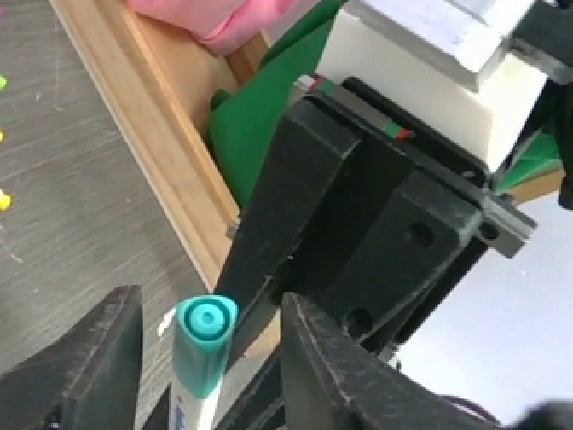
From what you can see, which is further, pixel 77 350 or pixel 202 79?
pixel 202 79

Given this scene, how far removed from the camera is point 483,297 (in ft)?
2.50

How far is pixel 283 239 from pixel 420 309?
6.0 centimetres

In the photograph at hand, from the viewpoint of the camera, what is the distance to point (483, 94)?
0.18 metres

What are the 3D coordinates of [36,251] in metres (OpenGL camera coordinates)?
(-0.151, -0.022, -0.389)

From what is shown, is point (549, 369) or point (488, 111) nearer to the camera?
point (488, 111)

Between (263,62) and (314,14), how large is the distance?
6.0 cm

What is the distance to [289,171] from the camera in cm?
19.0

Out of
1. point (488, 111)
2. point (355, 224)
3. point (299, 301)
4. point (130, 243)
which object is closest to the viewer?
point (299, 301)

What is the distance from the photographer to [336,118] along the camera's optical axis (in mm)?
189

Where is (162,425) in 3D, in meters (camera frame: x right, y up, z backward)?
(-0.038, -0.065, -0.203)

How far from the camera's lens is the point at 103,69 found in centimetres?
48.7

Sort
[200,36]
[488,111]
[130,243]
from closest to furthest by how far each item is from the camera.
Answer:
[488,111] → [130,243] → [200,36]

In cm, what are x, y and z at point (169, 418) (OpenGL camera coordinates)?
(-3.5, -6.0, -19.4)

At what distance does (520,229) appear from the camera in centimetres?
19.0

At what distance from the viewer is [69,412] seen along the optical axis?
7.7cm

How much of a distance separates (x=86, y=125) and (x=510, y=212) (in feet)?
1.15

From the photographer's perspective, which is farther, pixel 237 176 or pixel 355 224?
pixel 237 176

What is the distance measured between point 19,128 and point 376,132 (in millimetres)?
298

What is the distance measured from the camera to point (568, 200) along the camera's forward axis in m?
0.26

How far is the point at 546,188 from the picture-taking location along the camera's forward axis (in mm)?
517

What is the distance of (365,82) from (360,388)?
12.4 centimetres

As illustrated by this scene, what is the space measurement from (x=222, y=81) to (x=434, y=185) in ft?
1.67
